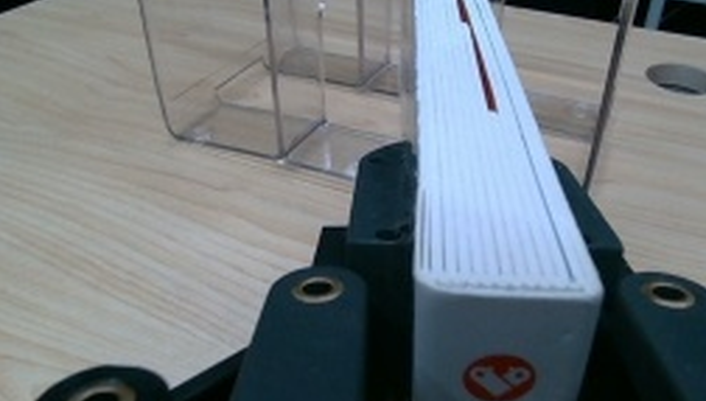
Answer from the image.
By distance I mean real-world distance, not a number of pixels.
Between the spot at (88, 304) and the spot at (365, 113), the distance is 19.6 cm.
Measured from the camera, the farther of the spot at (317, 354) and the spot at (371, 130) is the spot at (371, 130).
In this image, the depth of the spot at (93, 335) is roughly 25.7 cm.
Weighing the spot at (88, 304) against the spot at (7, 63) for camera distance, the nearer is the spot at (88, 304).
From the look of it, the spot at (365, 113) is 39.0 cm from the camera.
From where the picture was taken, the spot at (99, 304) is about 27.0 cm away.
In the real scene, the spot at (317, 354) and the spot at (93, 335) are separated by 22.1 cm, point to point.
